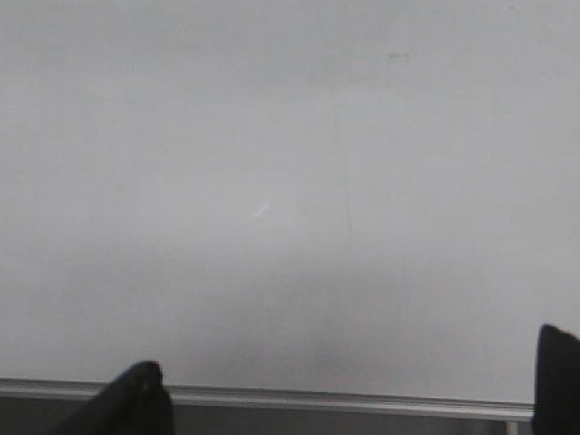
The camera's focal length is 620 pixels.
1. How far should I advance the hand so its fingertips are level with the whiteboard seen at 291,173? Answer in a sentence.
Projected onto the approach axis, the distance from the fingertips to the whiteboard seen at 291,173 comes to 0.22 m.
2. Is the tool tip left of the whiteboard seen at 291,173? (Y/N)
N
